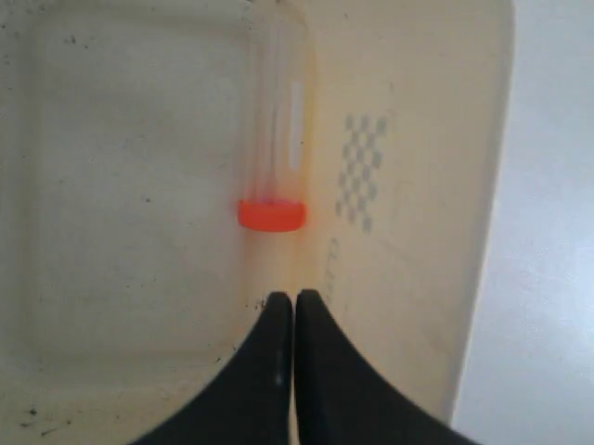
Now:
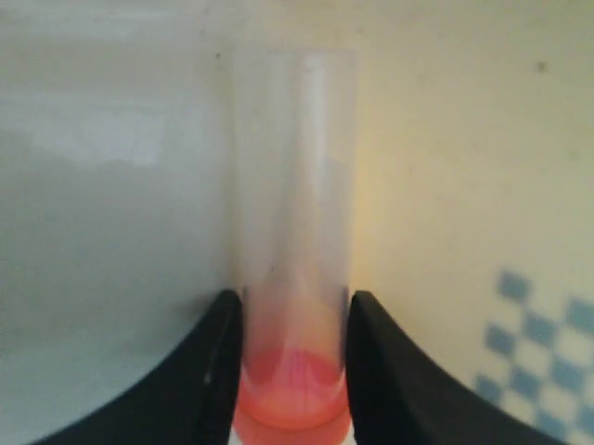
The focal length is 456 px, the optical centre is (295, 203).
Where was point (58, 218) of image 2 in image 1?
[132, 86]
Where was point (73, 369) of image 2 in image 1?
[133, 165]
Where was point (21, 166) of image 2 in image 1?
[119, 59]
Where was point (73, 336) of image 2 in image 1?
[134, 147]
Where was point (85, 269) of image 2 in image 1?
[141, 113]
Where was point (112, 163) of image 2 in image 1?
[156, 64]
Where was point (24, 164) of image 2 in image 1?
[120, 59]
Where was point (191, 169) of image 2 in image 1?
[191, 71]
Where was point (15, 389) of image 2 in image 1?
[106, 168]
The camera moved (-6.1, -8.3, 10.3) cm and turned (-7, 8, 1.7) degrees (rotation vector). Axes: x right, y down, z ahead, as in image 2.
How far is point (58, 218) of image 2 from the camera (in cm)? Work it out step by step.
Same point in image 1: (132, 86)
Lens distortion: small
Corrected for the turn = (132, 86) rotated by (7, -8, -1.7) degrees = (42, 21)
Shift in y = 21 - 218 = -197 px
Pixels from centre = 21 - 203 = -182 px
Depth = (focal length * move down - pixels from centre * move ahead) / shift = (456 * (-8.3) - (-182) * 10.3) / (-197) = (-3784.8 - (-1874.6)) / (-197) = -1910.2 / (-197) = 9.7 cm
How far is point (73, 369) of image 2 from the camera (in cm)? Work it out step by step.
Same point in image 1: (133, 165)
Lens distortion: small
Corrected for the turn = (133, 165) rotated by (7, -8, -1.7) degrees = (51, 110)
Shift in y = 110 - 369 = -259 px
Pixels from centre = 110 - 203 = -93 px
Depth = (focal length * move down - pixels from centre * move ahead) / shift = (456 * (-8.3) - (-93) * 10.3) / (-259) = (-3784.8 - (-957.9)) / (-259) = -2826.9 / (-259) = 10.9 cm
